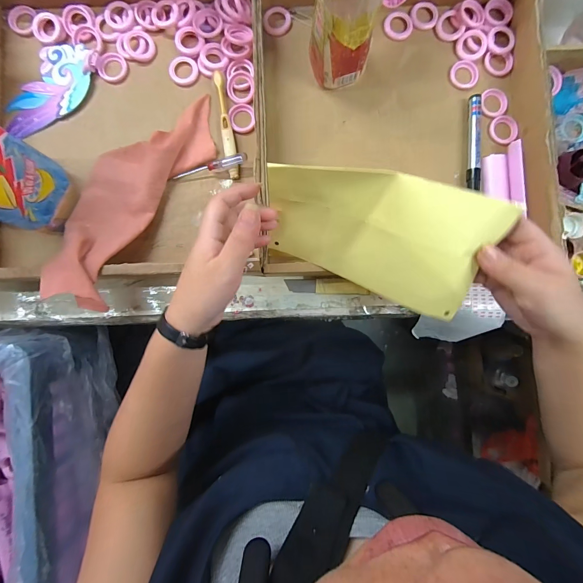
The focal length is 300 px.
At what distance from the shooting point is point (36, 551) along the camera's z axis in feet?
1.19

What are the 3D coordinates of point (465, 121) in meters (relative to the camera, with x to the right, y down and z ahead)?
(0.230, -0.224, 0.399)

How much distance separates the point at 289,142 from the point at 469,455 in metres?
1.08

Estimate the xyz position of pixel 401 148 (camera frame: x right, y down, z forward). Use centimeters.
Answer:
(14.9, -19.3, 40.8)

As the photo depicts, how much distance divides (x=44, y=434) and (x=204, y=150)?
0.41 m

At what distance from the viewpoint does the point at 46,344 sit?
1.311 feet

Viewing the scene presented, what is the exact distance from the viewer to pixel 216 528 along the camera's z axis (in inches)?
9.03

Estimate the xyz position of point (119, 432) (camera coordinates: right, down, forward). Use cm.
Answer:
(-16.3, 13.4, 28.7)

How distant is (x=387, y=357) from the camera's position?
1118mm

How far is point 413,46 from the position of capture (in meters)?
0.40

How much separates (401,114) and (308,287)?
264 mm

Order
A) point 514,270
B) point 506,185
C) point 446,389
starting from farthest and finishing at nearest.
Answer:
point 446,389
point 506,185
point 514,270

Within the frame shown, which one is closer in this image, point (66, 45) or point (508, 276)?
point (508, 276)

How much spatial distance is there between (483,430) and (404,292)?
42.60 inches

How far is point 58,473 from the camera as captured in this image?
16.68 inches

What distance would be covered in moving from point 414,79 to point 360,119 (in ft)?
0.31

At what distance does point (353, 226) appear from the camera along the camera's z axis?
28.4 centimetres

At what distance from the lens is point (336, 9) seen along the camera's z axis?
0.30 m

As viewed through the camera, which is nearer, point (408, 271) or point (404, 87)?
point (408, 271)

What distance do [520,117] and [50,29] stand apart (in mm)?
620

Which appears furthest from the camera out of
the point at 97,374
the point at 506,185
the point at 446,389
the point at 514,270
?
the point at 446,389

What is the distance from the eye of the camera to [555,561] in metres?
0.15
